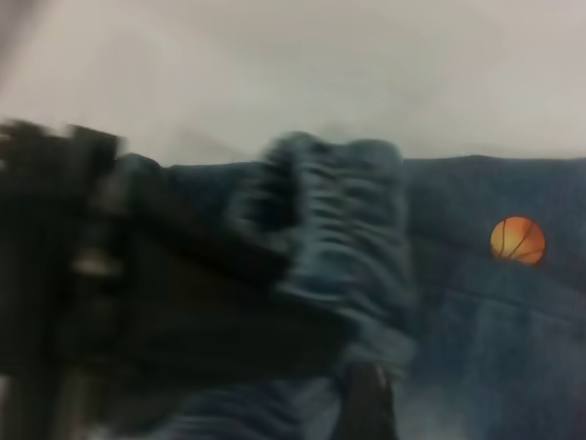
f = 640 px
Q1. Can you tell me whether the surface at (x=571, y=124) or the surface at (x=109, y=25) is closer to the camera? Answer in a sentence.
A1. The surface at (x=571, y=124) sits closer.

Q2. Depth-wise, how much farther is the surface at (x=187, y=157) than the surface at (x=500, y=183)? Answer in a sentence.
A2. The gap is 2.9 inches.

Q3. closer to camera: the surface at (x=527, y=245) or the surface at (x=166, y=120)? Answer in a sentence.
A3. It's the surface at (x=527, y=245).

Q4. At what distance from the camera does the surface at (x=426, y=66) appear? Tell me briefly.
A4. Roughly 14.8 inches from the viewpoint.

